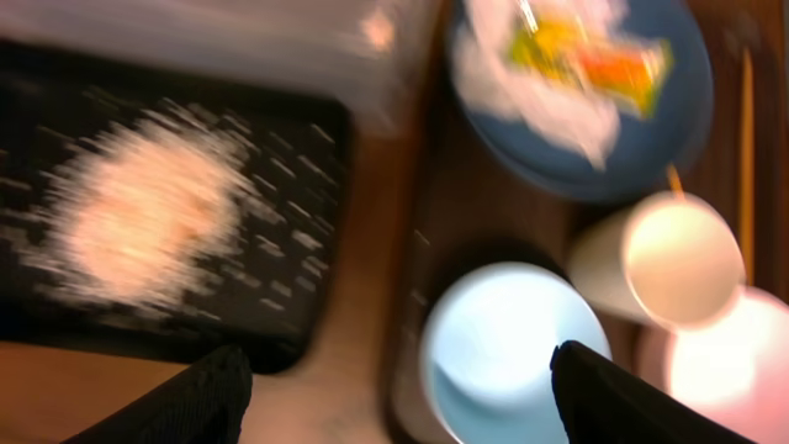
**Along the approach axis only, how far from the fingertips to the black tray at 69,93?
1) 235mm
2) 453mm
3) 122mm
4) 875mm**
1

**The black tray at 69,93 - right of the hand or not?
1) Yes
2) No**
2

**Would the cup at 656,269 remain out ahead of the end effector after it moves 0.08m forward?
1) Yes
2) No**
1

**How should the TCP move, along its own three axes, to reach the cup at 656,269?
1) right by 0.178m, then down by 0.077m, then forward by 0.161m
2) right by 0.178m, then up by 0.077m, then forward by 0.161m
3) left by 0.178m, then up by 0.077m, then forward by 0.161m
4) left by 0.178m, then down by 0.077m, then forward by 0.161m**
1

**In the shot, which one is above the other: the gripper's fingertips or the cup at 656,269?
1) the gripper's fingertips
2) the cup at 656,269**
2

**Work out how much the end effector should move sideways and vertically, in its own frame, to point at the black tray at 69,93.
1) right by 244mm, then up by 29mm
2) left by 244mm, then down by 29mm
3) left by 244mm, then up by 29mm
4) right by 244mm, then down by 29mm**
3

